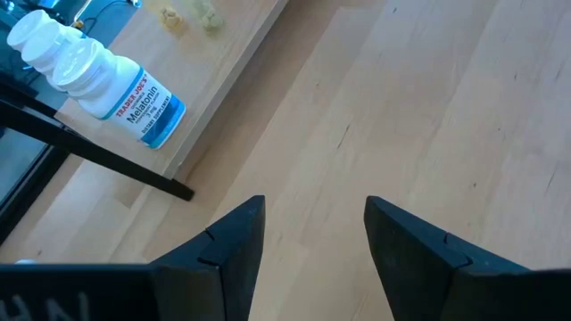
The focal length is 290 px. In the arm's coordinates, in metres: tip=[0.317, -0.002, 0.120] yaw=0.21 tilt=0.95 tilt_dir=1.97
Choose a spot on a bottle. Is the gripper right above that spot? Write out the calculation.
Bottle: at (113, 88)
Going straight down, the gripper lands at: (344, 278)
Error right in the picture ≈ -0.137 m
Error up in the picture ≈ 0.109 m
Picture right, in the arm's axes = (cos(yaw), sin(yaw)) = (cos(0.21), sin(0.21)) = (0.978, 0.208)
Picture up, in the arm's axes = (-sin(yaw), cos(yaw)) = (-0.208, 0.978)
Move = error right × picture right + error up × picture up = -0.137 × (0.978, 0.208) + 0.109 × (-0.208, 0.978) = (-0.157, 0.078) m
Target = tip + move = (0.317, -0.002) + (-0.157, 0.078) = (0.160, 0.076) m
Distance to move = √((-0.157)² + 0.078²) = 0.175 m
Lined up (within 0.02 m)? 0.175 ≥ 0.02, so no
